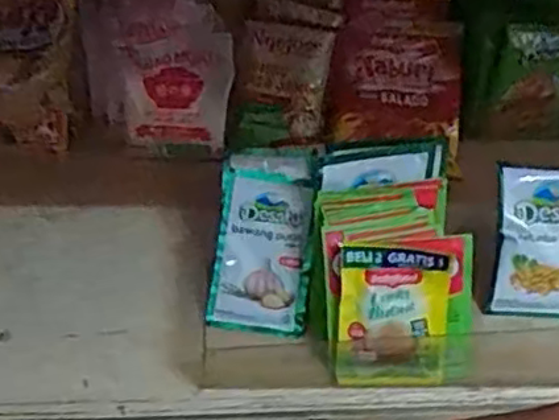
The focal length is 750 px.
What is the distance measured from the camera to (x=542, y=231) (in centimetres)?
52.7

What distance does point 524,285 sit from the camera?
0.531 metres

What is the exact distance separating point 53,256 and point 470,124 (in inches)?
14.87

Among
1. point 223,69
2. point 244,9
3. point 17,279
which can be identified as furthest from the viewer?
point 244,9

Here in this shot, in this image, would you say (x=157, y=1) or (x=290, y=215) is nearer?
(x=290, y=215)

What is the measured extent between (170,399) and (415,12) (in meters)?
0.409

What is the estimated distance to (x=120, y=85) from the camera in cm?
62.5

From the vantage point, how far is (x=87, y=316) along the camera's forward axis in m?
0.506

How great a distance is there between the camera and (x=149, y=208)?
592 millimetres

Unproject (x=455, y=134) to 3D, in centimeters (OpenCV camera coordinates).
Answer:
(15.2, -6.6, 65.2)

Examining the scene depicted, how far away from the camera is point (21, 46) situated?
0.623 metres

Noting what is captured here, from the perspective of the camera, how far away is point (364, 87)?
653 millimetres

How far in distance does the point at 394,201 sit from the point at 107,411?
0.221 m

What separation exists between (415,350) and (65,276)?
0.805 feet

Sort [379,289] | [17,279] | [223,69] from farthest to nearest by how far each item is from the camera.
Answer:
[223,69], [17,279], [379,289]

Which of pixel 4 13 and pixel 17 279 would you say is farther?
pixel 4 13

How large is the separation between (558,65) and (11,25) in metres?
0.468

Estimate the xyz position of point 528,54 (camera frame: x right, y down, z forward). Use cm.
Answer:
(21.1, -13.1, 64.0)

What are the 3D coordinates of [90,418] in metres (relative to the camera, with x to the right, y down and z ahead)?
(-0.113, 0.124, 0.447)

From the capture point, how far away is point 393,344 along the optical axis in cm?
47.8

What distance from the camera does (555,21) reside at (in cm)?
64.2

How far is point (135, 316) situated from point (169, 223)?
9.1 centimetres

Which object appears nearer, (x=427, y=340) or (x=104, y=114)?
(x=427, y=340)
